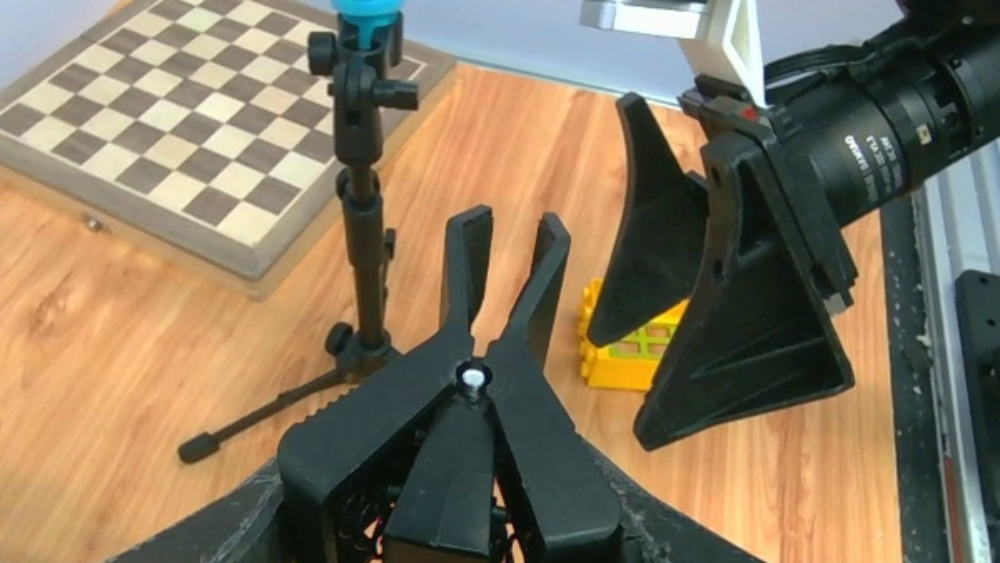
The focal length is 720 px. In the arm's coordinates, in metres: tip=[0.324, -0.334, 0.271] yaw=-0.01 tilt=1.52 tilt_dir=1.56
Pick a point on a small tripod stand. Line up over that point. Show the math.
Small tripod stand: pixel (346, 60)
Spot straight below the gripper: (443, 448)
Offset right in the image ≈ -0.041 m
Offset up in the image ≈ 0.192 m
Image right, in the arm's axes = (cos(yaw), sin(yaw)) = (cos(-0.01), sin(-0.01)) = (1.000, -0.010)
Image up, in the arm's axes = (-sin(yaw), cos(yaw)) = (0.010, 1.000)
Move = offset right × image right + offset up × image up = -0.041 × (1.000, -0.010) + 0.192 × (0.010, 1.000) = (-0.039, 0.192) m
New position = tip + move = (0.324, -0.334) + (-0.039, 0.192) = (0.285, -0.142) m
Distance to move = √((-0.039)² + 0.192²) = 0.196 m
Lined up to begin with (within 0.02 m)? 0.196 ≥ 0.02, so no
